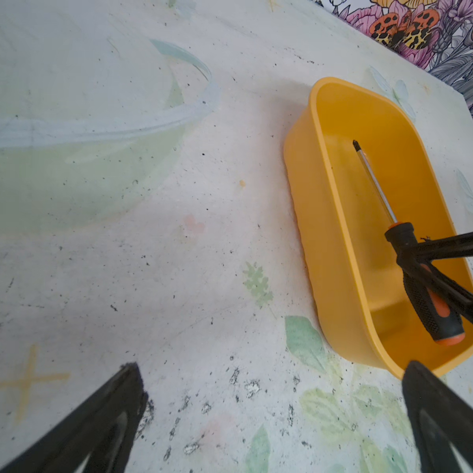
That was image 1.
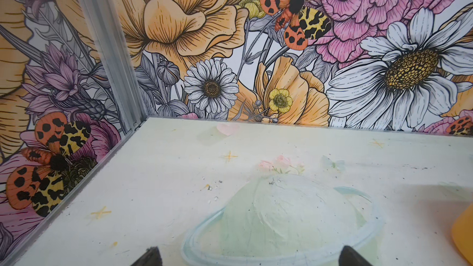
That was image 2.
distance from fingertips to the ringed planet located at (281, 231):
14.8 cm
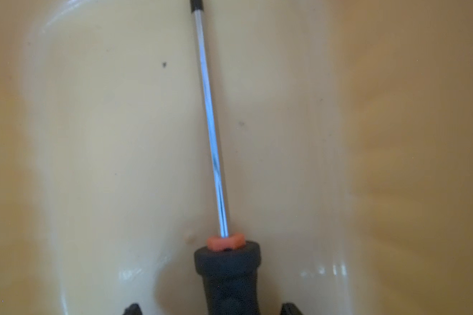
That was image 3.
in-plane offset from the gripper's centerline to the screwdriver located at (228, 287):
Right: 0.7 cm, then up: 1.2 cm
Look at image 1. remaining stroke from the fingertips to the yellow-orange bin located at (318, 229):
13.9 cm
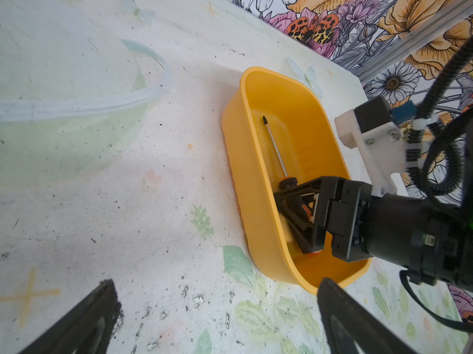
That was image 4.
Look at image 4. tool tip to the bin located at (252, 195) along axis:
12.9 cm
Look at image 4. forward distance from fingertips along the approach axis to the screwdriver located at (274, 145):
24.9 cm
